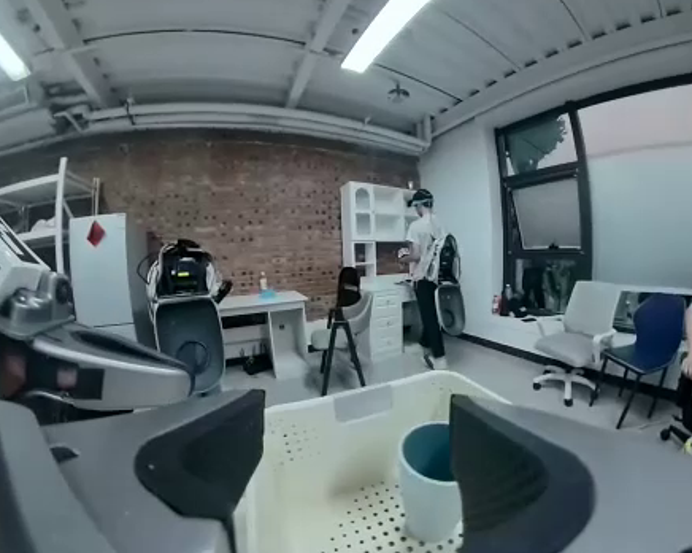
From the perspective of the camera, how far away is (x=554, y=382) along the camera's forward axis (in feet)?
4.889

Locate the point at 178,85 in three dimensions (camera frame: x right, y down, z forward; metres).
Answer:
(-1.685, -1.894, 1.758)

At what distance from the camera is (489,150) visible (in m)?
2.282

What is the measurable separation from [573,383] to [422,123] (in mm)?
3335

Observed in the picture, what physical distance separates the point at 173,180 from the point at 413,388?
9.118 ft

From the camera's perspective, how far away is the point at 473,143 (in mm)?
2367

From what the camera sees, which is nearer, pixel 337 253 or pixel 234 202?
pixel 234 202

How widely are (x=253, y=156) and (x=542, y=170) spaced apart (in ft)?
9.973

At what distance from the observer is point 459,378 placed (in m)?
0.271

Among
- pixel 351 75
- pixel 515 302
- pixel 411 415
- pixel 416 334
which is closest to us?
pixel 411 415

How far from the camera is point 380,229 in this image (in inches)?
109.87

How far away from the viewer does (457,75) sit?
1.883 meters

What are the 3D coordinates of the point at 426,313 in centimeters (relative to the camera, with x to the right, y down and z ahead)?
(71.6, 33.4, 206.4)

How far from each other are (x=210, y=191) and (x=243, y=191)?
0.342m

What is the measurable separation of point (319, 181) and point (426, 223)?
4.443 feet

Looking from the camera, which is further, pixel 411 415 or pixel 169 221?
pixel 169 221

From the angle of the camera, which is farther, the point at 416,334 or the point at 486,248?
the point at 416,334

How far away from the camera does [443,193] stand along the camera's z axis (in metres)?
2.860

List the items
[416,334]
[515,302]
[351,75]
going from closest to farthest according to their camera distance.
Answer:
1. [351,75]
2. [515,302]
3. [416,334]

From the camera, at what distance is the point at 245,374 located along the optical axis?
2.170 meters

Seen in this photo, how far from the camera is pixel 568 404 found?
1170 mm

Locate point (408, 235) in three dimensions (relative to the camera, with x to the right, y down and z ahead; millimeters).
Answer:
(573, -374, 2144)

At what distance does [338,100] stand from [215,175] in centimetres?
160.3
